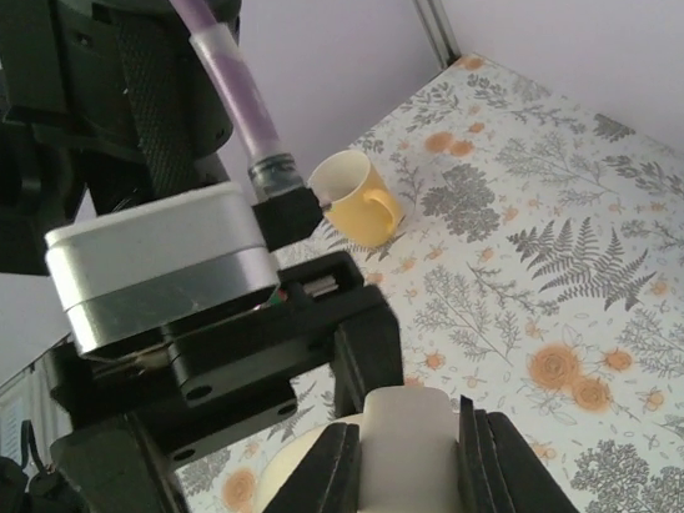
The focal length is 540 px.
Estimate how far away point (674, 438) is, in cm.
42.1
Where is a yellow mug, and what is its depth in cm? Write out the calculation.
Position in the image: (363, 215)
Opposite edges: (328, 158), (383, 242)
Size in pixels = √((383 − 328)² + (242 − 158)²) = 100 px
Real size ≈ 11.9 cm
Distance = focal length × real size ÷ size in pixels = 540 × 11.9 ÷ 100 = 64.3 cm
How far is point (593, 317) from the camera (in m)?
0.503
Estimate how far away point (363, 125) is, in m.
0.872
